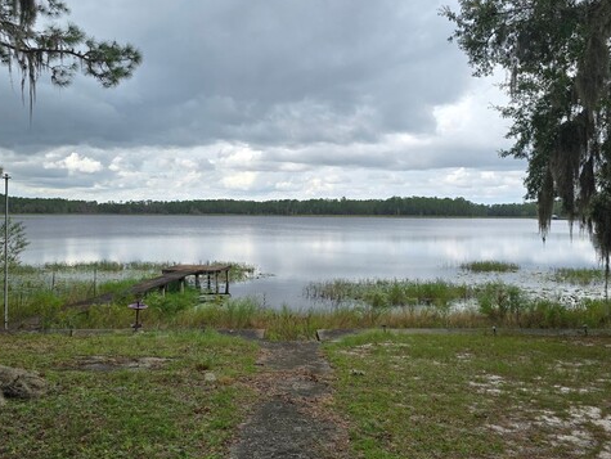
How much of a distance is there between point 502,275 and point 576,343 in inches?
684

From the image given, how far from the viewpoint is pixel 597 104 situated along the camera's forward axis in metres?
8.96

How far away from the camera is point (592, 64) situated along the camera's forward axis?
8.77m

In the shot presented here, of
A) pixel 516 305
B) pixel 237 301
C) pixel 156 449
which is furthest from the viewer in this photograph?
pixel 237 301

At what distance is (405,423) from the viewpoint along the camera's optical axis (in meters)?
4.82

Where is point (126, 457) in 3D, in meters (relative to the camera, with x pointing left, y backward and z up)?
(1.33, -3.87, -1.69)

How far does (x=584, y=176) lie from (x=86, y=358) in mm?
9660

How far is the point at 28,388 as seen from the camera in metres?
5.19

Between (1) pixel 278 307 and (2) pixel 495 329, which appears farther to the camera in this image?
(1) pixel 278 307

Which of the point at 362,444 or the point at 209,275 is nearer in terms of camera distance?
the point at 362,444

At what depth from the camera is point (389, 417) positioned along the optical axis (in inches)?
196

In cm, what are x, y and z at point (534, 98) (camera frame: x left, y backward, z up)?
(-490, -1092, 282)

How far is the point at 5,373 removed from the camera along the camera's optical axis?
17.4ft

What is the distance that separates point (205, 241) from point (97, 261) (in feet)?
76.9

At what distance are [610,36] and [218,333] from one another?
8.91m

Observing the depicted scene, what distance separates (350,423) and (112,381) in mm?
2800

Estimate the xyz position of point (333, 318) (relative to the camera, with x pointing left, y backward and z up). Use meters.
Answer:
(-0.68, -12.53, -2.14)

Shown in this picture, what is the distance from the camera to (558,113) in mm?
10050

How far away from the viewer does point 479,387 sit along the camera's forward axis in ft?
20.6

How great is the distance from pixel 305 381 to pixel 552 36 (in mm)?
7650

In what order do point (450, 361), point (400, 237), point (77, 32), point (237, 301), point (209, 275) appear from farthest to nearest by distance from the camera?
point (400, 237), point (209, 275), point (237, 301), point (77, 32), point (450, 361)

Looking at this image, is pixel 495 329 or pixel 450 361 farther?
pixel 495 329

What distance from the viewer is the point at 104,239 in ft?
170
